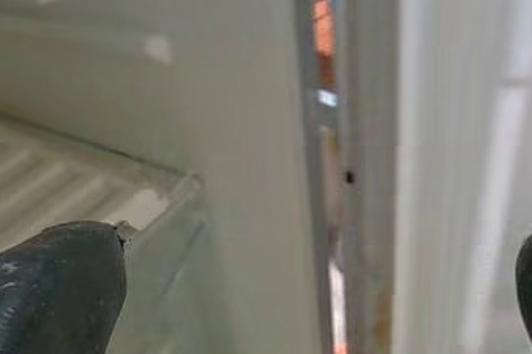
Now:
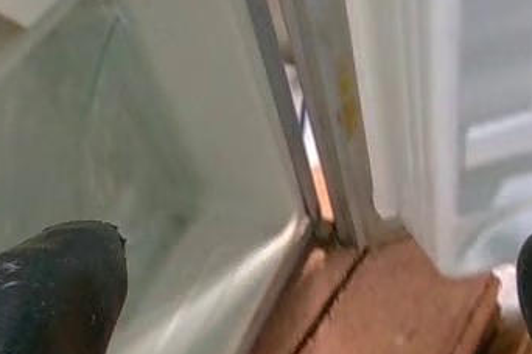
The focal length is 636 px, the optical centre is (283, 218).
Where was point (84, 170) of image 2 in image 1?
[148, 339]
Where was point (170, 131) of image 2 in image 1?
[220, 310]
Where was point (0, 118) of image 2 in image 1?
hidden
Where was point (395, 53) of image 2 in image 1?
[431, 297]
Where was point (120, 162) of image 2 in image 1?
[175, 334]
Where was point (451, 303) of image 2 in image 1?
out of view
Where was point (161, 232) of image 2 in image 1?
out of view
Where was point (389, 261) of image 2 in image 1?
out of view
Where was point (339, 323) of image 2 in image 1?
out of view
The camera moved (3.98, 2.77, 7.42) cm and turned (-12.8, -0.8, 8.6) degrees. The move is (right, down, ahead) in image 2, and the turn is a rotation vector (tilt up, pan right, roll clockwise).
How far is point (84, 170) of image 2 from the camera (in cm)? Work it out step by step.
Match in image 1: (148, 339)
Lens distortion: small
Without the rotation = (148, 339) rotated by (12.8, 0.8, -8.6) degrees = (169, 214)
Shift in x = 169 - 84 = 85 px
Pixels from centre = 169 - 283 = -114 px
Depth = (focal length * move right - pixels from centre * move ahead) / shift = (636 * 3.98 - (-114) * 7.42) / 85 = (2531.28 - (-845.88)) / 85 = 3377.16 / 85 = 39.7 cm
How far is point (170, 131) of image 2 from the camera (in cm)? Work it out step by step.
Match in image 1: (220, 310)
Lens distortion: small
Without the rotation = (220, 310) rotated by (12.8, 0.8, -8.6) degrees = (233, 175)
Shift in x = 233 - 170 = 63 px
Pixels from centre = 233 - 283 = -50 px
Depth = (focal length * move right - pixels from centre * move ahead) / shift = (636 * 3.98 - (-50) * 7.42) / 63 = (2531.28 - (-371)) / 63 = 2902.28 / 63 = 46.1 cm
